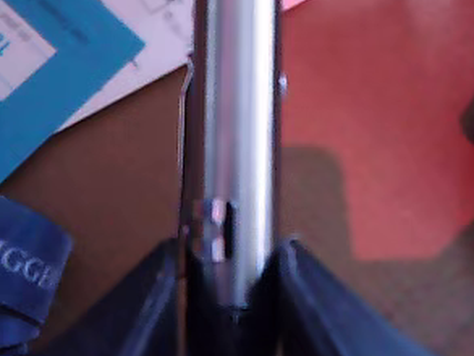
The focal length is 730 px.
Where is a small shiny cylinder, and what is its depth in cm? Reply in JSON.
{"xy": [232, 118], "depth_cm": 12.6}
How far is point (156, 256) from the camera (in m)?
0.123
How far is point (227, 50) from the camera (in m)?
0.128
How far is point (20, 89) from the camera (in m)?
0.207
